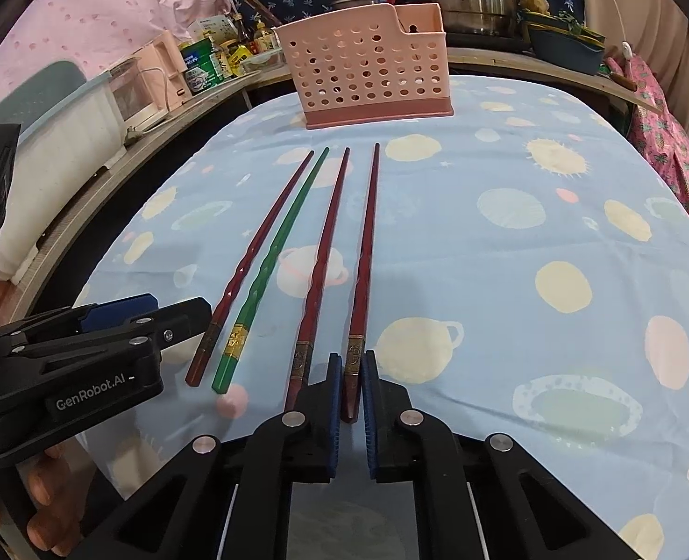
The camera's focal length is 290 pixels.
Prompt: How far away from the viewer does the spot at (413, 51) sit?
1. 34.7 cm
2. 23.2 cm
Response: 2

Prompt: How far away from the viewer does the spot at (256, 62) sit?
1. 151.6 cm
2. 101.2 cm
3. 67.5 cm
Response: 3

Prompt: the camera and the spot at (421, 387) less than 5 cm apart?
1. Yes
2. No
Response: 2

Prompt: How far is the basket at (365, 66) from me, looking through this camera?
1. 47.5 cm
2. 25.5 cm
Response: 2

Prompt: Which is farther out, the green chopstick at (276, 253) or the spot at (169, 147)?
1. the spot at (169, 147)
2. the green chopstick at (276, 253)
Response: 1

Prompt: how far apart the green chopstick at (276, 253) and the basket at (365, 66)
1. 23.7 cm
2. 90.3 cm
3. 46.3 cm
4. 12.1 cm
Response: 1

